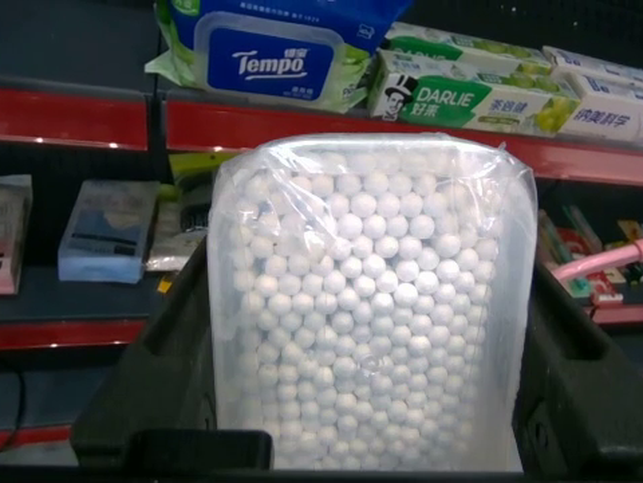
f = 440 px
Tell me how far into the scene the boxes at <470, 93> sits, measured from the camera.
I'd say 42.3 centimetres.
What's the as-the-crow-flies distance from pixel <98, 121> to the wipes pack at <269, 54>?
15.4 centimetres or so.
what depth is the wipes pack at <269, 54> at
It's 34.5 centimetres away.
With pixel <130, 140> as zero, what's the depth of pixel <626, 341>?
By about 92.2 centimetres.
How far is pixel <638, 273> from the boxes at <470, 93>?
It's about 85.4 centimetres.
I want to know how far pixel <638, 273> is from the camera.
101.4 centimetres or so.
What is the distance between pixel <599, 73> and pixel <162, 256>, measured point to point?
I get 64.5 centimetres.
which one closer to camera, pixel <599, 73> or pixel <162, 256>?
Closer: pixel <599, 73>
